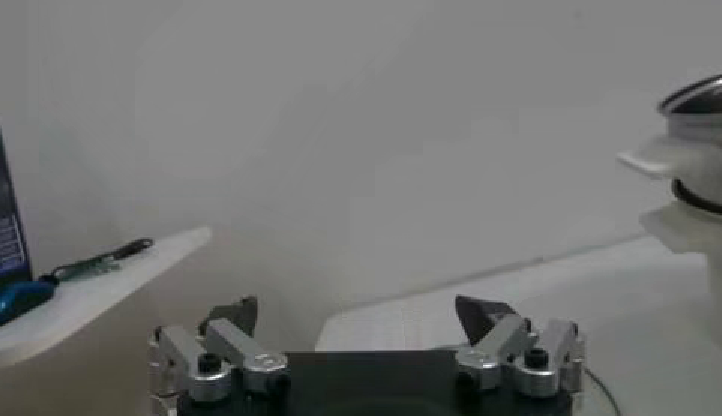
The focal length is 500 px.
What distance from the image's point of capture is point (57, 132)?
2.698 ft

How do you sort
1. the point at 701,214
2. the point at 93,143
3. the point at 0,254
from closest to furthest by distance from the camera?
the point at 701,214 → the point at 0,254 → the point at 93,143

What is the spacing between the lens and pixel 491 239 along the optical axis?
0.786 meters

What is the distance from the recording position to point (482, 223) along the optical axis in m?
0.780

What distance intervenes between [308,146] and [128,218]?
0.355 m

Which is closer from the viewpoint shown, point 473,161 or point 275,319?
point 473,161

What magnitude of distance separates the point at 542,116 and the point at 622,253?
22.3cm

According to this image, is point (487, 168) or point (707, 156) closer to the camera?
point (707, 156)

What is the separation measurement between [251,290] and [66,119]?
43.6cm

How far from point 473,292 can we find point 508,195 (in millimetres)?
154

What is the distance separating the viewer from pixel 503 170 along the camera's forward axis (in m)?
0.754

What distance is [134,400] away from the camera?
949mm

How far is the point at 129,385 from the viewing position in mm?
941

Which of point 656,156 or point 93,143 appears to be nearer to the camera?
point 656,156

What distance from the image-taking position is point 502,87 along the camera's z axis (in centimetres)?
72.2

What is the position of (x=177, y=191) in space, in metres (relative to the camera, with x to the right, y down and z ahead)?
(-0.313, -0.028, 0.824)

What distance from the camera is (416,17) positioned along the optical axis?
2.326 feet

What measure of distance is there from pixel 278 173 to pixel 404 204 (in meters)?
0.209

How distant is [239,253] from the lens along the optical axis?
84.0 centimetres

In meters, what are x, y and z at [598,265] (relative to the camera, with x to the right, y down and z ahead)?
(0.329, 0.078, 0.710)

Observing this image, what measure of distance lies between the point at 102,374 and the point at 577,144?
94.2cm

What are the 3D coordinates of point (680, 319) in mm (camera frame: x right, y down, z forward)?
(333, 115, 538)

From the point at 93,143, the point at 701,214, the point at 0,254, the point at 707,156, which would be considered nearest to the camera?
the point at 707,156
